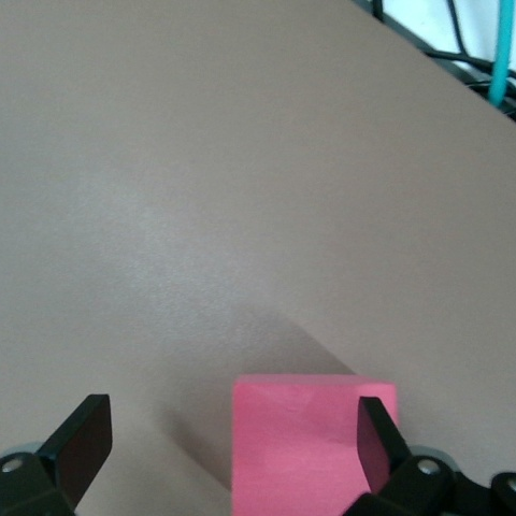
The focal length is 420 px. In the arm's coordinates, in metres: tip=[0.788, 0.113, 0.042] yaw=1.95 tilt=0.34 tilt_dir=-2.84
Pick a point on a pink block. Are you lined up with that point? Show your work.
Pink block: pixel (296, 462)
Where the gripper would land: (234, 420)
Offset right in the picture ~ 0.023 m
Offset up in the picture ~ -0.013 m
Picture right, in the arm's axes = (cos(yaw), sin(yaw)) = (cos(1.95), sin(1.95)) = (-0.370, 0.929)
Picture up, in the arm's axes = (-sin(yaw), cos(yaw)) = (-0.929, -0.370)
Move = offset right * picture right + offset up * picture up = 0.023 * (-0.370, 0.929) + (-0.013) * (-0.929, -0.370) = (0.004, 0.026) m
Target = tip + move = (0.788, 0.113) + (0.004, 0.026) = (0.792, 0.139) m
Length of the move = sqrt(0.004**2 + 0.026**2) = 0.026 m
Lined up (within 0.02 m)? 0.026 >= 0.02, so no
